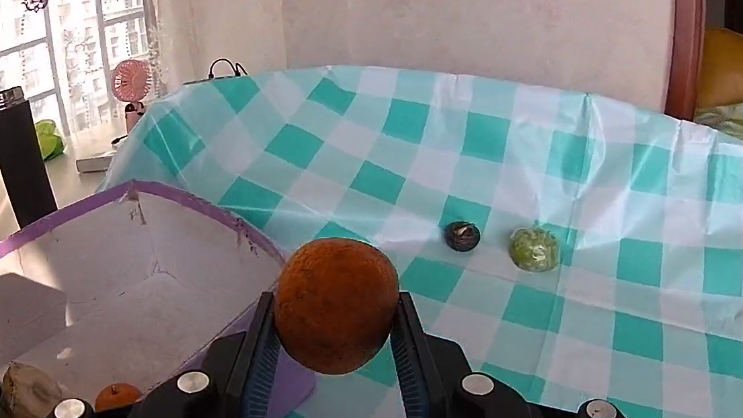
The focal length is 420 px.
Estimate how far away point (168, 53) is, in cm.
112.1
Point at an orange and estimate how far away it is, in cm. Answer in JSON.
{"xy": [336, 304], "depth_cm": 10.0}
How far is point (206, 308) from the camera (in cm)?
38.8
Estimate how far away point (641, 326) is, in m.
0.313
